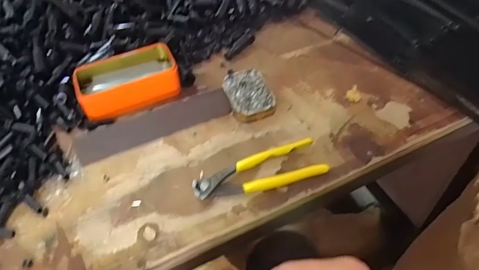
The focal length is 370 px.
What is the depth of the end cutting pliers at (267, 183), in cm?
46.2
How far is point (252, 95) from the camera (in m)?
0.530
